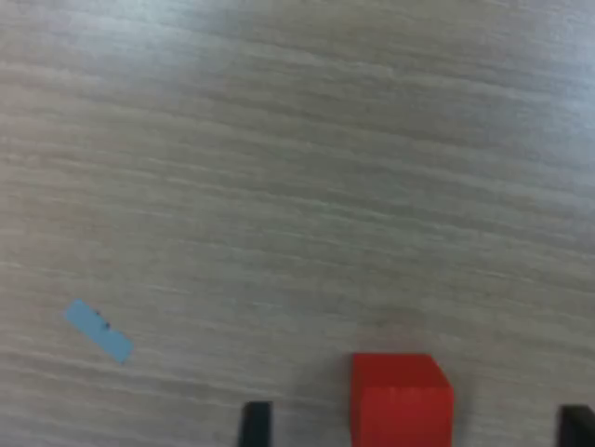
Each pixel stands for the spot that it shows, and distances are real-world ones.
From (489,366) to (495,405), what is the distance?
0.013 metres

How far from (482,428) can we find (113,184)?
137 millimetres

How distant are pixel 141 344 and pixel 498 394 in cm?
11.2

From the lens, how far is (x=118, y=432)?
7.15 inches

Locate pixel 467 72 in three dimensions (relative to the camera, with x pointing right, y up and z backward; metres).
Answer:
(0.049, 0.044, -0.164)

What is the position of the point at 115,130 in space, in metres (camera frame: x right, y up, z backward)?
(-0.053, 0.028, -0.167)

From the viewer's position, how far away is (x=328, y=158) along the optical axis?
0.168 meters

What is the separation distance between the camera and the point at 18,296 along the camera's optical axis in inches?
6.88

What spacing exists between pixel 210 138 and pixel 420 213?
0.066 m

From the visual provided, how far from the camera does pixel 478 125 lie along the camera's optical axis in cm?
16.6

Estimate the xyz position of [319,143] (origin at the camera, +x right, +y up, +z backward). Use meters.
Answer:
(0.007, 0.024, -0.167)

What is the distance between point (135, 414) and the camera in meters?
0.181

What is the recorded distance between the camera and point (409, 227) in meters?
0.171

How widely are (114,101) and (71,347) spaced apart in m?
0.076

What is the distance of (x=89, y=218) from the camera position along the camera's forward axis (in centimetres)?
17.1

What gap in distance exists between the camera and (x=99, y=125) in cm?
16.7

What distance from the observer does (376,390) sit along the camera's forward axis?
0.152 m

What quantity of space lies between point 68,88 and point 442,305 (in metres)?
0.128
